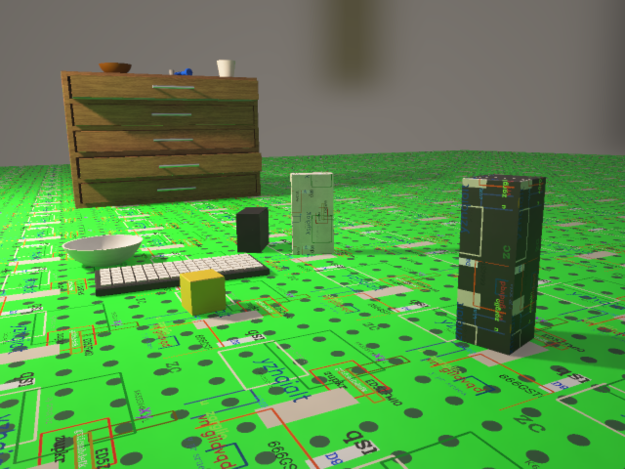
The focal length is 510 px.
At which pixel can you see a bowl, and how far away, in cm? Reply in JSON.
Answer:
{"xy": [103, 255], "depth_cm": 99.4}

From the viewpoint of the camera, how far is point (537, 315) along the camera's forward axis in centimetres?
72.9

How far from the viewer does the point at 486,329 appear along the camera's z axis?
2.014 feet

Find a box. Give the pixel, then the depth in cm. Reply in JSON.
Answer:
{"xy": [252, 230], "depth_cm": 112.2}

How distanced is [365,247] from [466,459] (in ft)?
2.53

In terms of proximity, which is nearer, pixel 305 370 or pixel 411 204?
pixel 305 370

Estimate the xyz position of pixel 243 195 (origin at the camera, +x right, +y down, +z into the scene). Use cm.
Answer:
(-28.8, -16.1, 212.7)

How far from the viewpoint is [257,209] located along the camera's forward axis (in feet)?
3.85

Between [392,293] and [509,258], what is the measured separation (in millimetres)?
280

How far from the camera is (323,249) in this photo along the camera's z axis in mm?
1110

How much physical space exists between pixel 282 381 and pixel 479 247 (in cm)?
27.7

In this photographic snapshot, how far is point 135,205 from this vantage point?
6.291ft

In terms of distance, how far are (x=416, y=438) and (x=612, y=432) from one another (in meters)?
0.17

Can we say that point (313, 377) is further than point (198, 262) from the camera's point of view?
No

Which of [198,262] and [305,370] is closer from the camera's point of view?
[305,370]

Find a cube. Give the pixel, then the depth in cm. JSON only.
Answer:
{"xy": [202, 291], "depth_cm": 74.4}

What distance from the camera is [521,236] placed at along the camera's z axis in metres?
0.58

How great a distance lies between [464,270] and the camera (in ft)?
2.05

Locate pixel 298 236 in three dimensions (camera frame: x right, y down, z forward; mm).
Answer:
(-31, 5, 1100)

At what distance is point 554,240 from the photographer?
3.973ft
